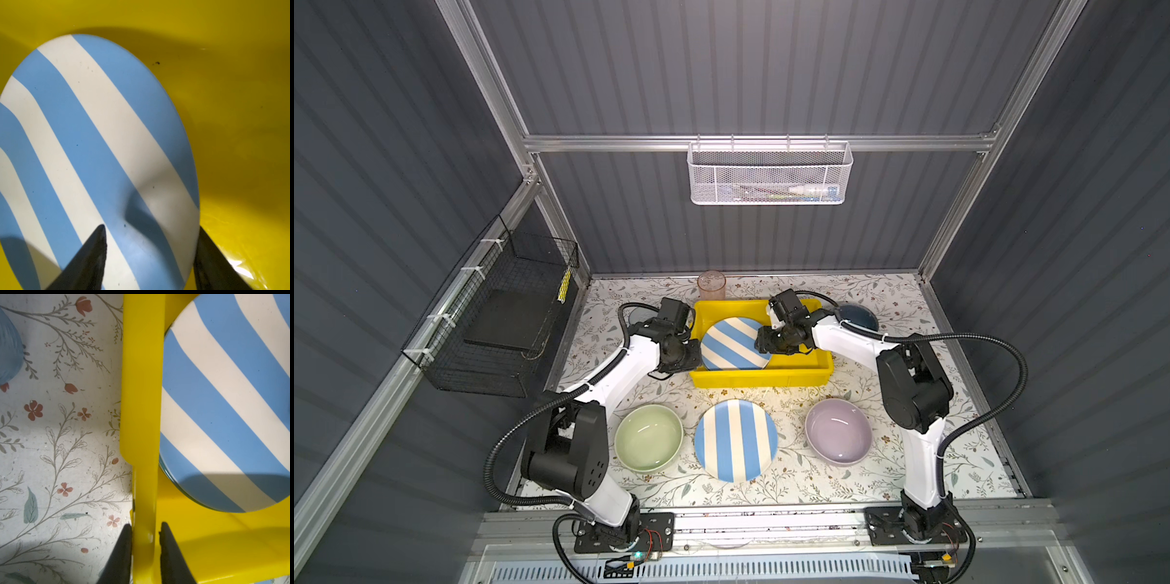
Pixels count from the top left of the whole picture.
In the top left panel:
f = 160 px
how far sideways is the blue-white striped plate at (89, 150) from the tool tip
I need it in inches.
Left 1.6 inches.
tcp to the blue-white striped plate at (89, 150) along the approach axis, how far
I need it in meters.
0.038 meters.
